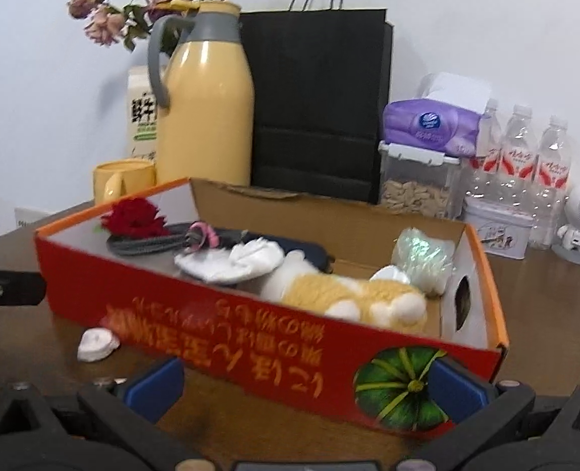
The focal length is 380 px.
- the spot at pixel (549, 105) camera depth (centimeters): 49.3
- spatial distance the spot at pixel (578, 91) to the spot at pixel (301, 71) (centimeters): 47.3
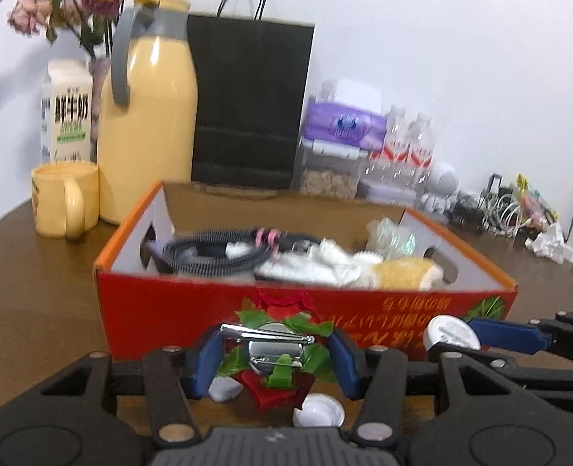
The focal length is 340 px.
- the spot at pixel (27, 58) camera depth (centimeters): 49.5
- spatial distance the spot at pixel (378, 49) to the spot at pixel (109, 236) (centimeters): 61.8
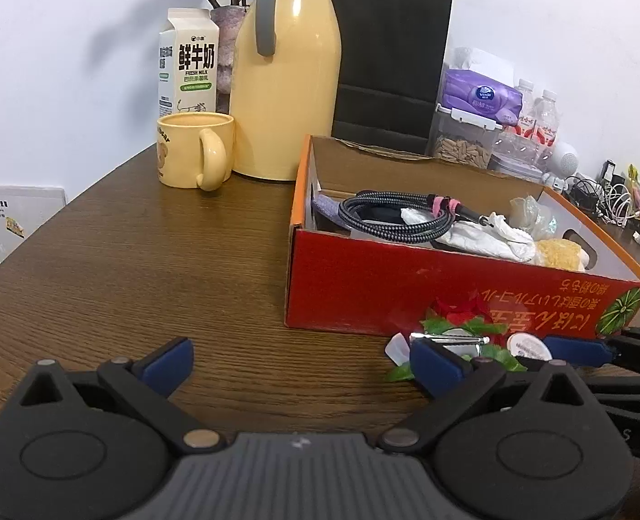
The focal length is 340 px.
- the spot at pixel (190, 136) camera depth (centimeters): 33.4
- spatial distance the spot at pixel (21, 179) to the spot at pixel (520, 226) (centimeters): 112.0
